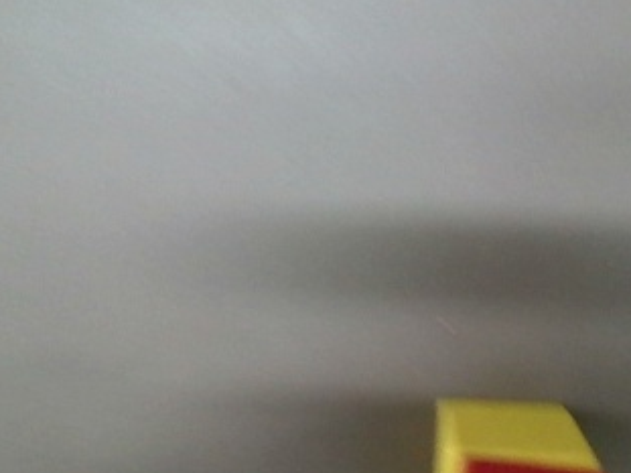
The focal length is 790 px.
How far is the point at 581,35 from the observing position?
0.928 feet

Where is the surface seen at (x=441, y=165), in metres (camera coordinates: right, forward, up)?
(0.048, 0.296, 0.027)

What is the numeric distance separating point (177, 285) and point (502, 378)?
133mm

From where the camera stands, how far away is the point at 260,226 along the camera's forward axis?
0.306m

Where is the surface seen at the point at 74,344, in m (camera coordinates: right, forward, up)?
(-0.097, 0.321, -0.043)

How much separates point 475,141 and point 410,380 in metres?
0.097

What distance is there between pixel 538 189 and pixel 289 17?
0.114 m

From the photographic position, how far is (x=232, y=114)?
30.0 centimetres

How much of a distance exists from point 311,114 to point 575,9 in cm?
10.4

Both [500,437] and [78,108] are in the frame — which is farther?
[78,108]

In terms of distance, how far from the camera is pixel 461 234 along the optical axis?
0.299 m

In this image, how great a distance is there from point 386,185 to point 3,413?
0.183 m

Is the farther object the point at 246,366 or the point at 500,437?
the point at 246,366

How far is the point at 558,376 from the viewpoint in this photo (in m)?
0.305

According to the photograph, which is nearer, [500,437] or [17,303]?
[500,437]

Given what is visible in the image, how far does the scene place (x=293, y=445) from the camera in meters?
0.319

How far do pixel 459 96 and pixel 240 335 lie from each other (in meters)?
0.126

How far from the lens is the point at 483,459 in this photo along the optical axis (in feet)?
0.873

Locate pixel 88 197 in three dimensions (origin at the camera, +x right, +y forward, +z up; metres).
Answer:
(-0.089, 0.311, 0.015)

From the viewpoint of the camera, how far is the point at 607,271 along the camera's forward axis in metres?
0.296

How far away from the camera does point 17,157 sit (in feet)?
1.019
